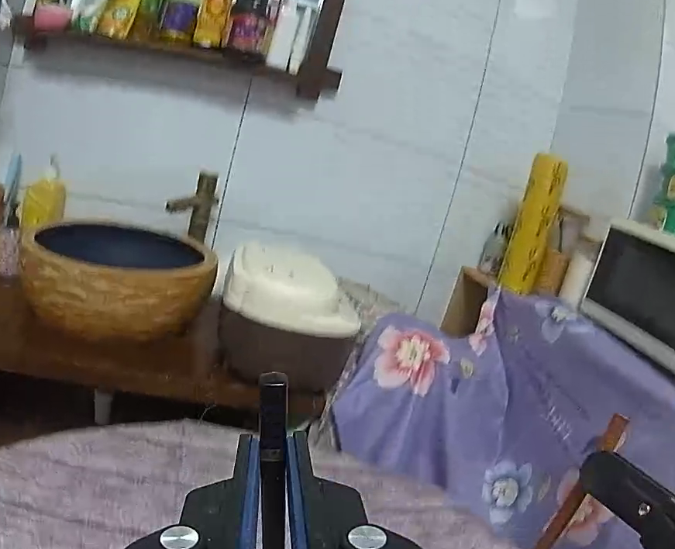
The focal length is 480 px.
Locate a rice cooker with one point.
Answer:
(288, 309)

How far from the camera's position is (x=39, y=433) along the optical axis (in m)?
0.784

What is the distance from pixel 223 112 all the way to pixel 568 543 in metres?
1.147

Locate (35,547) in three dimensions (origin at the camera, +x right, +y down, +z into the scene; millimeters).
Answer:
(-268, 243, 312)

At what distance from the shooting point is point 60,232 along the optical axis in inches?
33.35

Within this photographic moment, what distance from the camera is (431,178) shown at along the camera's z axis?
1.247 m

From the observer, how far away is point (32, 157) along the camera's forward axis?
93.2 cm

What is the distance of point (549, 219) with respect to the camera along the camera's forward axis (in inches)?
44.19

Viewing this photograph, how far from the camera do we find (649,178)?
97.4cm

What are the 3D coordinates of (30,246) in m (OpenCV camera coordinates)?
(-0.506, -0.060, 0.674)

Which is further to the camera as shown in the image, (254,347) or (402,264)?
(402,264)

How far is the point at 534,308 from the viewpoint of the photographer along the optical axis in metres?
1.041

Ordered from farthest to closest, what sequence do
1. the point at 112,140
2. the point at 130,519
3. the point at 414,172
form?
the point at 414,172 > the point at 112,140 > the point at 130,519

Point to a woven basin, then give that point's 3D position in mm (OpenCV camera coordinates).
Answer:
[117, 287], at (-335, 15, 673)

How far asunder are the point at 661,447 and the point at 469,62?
103.1 centimetres

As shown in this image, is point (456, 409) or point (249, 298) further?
point (456, 409)

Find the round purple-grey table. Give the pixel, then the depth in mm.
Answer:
(25, 526), 328 mm

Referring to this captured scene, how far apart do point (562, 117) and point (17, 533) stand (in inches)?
61.37

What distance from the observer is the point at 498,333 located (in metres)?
1.121

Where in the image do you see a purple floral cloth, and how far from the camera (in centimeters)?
(566, 395), 87.8 centimeters

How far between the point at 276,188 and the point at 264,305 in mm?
506
